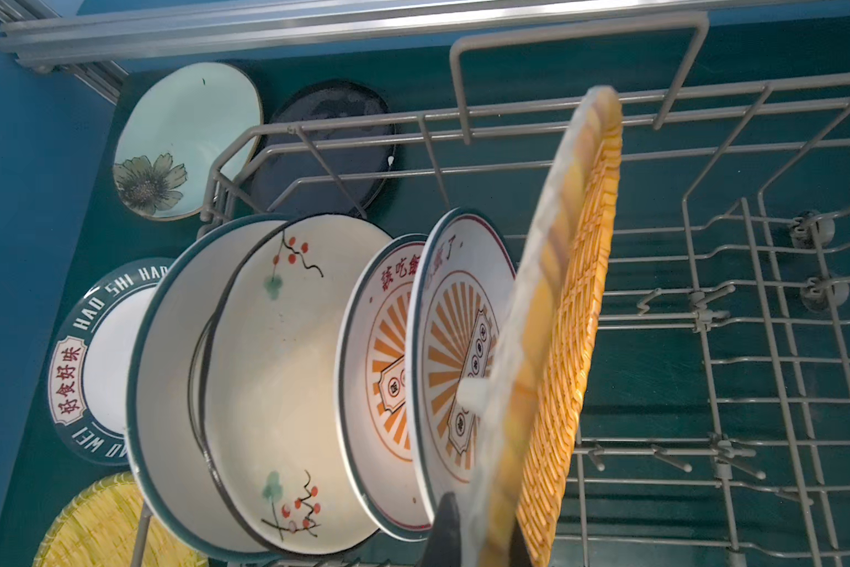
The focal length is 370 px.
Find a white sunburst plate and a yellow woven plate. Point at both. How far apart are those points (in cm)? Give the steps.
White sunburst plate: pixel (463, 280), depth ≈ 23.2 cm
Yellow woven plate: pixel (88, 542), depth ≈ 35.4 cm
Difference across the image ≈ 42.8 cm
Depth difference = 35.4 - 23.2 = 12.2 cm
Distance = √(difference across the image² + depth difference²) = √(42.8² + 12.2²) = 44.5 cm
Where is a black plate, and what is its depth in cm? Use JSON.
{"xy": [339, 99], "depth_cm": 43.5}
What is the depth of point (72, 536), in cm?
35.5
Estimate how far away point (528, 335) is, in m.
0.071
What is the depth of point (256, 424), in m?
0.192
